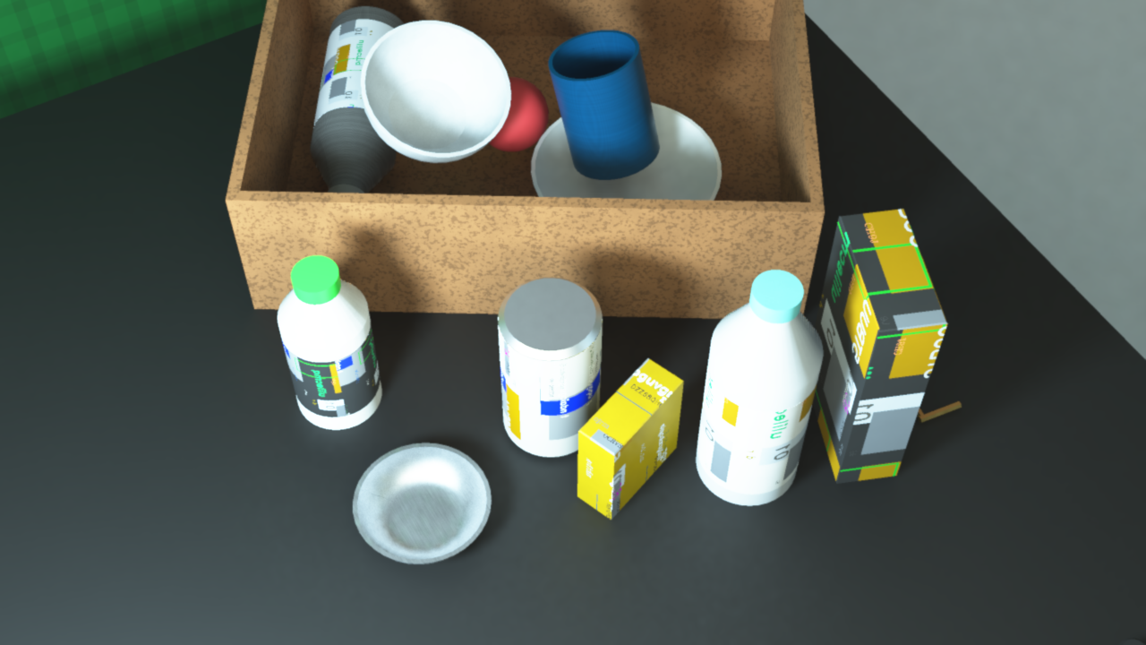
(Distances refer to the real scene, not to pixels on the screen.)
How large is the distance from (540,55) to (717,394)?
0.44m

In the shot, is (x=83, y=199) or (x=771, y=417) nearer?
(x=771, y=417)

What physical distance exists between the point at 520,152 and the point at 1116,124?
124.2cm

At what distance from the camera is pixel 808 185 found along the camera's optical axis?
1040mm

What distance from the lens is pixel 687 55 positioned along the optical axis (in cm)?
127.6

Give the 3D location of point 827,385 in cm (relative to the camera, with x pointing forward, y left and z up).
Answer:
(102.4, -17.1, -4.2)

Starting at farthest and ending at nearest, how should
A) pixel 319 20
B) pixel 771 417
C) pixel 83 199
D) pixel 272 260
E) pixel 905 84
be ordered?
pixel 905 84 > pixel 319 20 > pixel 83 199 > pixel 272 260 > pixel 771 417

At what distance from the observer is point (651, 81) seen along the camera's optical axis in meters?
1.26

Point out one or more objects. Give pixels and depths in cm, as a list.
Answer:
- bottle (329, 346): 98.1 cm
- box (628, 438): 95.7 cm

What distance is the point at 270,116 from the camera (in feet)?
3.68

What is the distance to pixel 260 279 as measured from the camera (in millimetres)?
1090

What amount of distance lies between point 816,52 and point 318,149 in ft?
1.41

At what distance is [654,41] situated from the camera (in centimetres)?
128.6

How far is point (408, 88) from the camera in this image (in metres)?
1.15

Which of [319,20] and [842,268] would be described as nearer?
[842,268]

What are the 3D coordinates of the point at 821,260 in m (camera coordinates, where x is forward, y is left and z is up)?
(1.149, -0.187, 0.047)

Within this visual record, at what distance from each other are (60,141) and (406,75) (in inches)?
11.57

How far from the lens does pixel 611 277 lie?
42.51 inches
